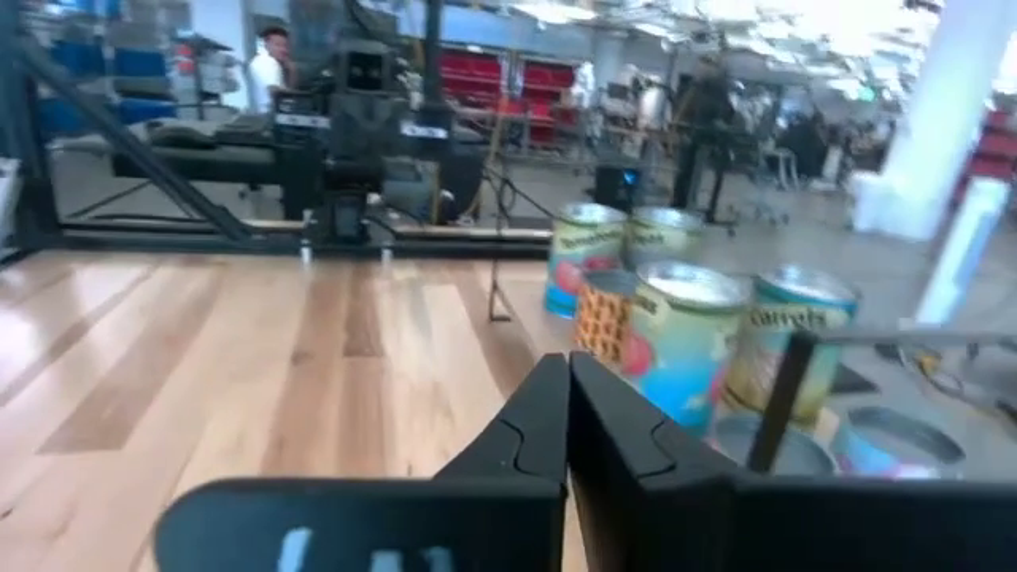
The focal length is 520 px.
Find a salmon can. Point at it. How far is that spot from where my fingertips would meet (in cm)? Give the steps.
Where the fingertips would meet: pixel (565, 376), depth: about 10.9 cm
Salmon can: pixel (665, 229), depth: about 48.7 cm
Forward = object depth - fingertip depth = 48.7 - 10.9 = 37.8 cm
Right of the fingertips: about 13.1 cm
Down from the fingertips: about -7.4 cm
Straight-line distance = sqrt(forward^2 + right^2 + down^2) = sqrt(37.8^2 + 13.1^2 + (-7.4)^2) = 40.7 cm
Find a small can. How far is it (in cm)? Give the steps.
Location: (588, 240)
Opposite edges: (550, 255), (616, 266)
Span in pixels = sqrt((616 - 550)^2 + (266 - 255)^2) = 67 px
Physical span: about 6.3 cm
Depth = focal length * physical span / span in pixels = 520 * 6.3 / 67 = 48.9 cm
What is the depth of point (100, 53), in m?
3.838
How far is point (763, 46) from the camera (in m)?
4.474
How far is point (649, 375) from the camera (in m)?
0.318
